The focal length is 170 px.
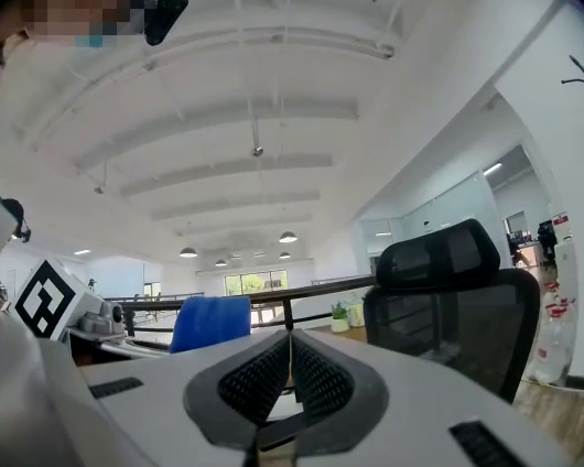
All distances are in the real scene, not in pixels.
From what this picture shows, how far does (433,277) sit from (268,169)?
3819 millimetres

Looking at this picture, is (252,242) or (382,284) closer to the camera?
(382,284)

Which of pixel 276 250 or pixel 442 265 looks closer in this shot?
pixel 442 265

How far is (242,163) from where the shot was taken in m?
3.636

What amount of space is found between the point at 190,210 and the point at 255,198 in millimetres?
1977

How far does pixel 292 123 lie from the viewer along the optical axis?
2710mm

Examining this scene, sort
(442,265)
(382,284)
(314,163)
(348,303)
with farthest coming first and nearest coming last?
(314,163)
(348,303)
(382,284)
(442,265)

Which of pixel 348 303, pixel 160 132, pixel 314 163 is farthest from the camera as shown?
pixel 314 163

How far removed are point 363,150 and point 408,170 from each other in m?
1.047

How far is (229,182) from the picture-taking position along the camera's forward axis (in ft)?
13.178

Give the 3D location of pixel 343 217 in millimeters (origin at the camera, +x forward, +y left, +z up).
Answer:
(3885, -1216, 390)

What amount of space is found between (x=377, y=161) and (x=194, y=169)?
3718mm

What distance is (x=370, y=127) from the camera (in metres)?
2.294

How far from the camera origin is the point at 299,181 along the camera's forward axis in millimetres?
4481

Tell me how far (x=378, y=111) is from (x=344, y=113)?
654 mm

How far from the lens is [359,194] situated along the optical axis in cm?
297.8

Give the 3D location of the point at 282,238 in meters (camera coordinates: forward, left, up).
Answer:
(4.780, 0.267, -0.140)

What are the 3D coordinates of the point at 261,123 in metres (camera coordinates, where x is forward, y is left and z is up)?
(2.562, 0.502, 1.853)

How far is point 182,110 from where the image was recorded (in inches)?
78.55

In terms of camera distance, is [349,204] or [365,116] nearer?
[365,116]

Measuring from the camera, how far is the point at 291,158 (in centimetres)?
366.9

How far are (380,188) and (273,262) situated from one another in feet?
17.519

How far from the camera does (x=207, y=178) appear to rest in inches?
147.18
